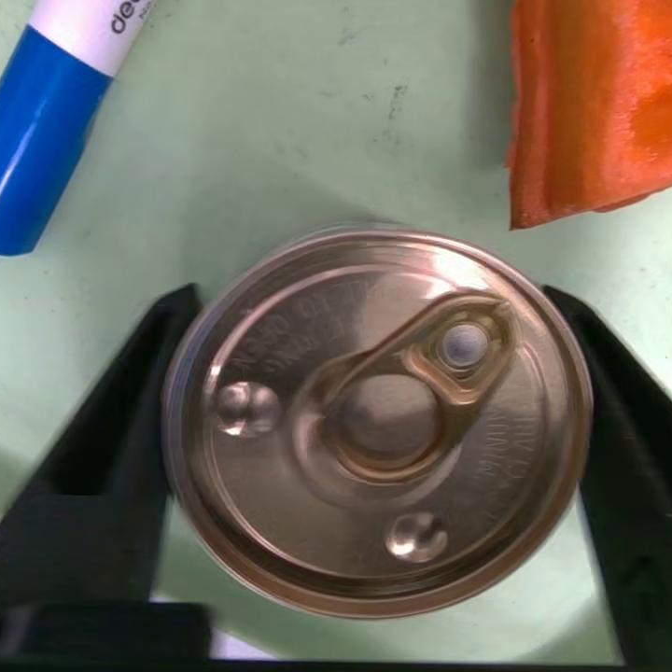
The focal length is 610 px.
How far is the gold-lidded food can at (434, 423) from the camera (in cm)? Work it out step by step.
Actual span ≈ 6.6 cm
Edge pixels: (164, 423), (590, 423)
Apparent span = 590 - 164 = 426 px
Distance from the camera = focal length * actual span / apparent span = 610 * 6.6 / 426 = 9.5 cm
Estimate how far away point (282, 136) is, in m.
0.114
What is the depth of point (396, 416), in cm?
9.3
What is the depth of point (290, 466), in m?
0.095
